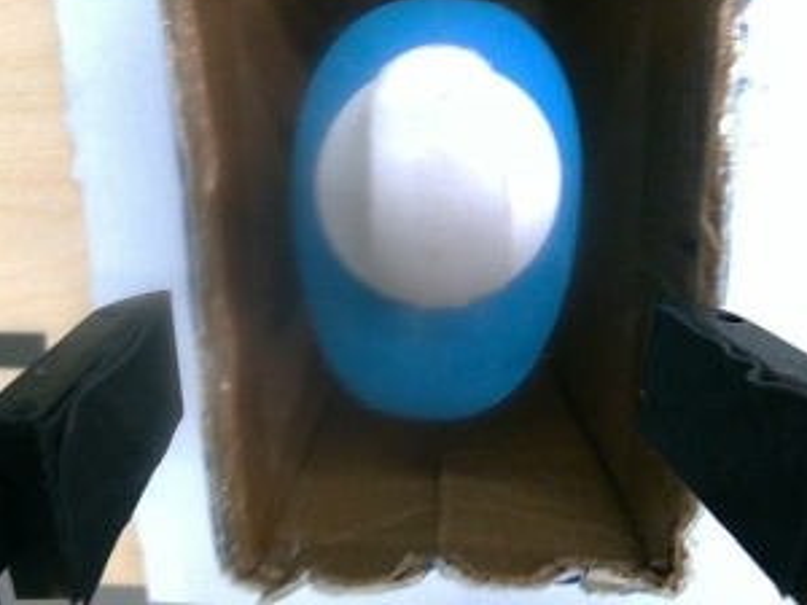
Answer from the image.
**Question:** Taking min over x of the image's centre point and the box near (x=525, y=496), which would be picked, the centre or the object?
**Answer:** the centre

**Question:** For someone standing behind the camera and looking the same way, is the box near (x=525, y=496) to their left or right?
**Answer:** right

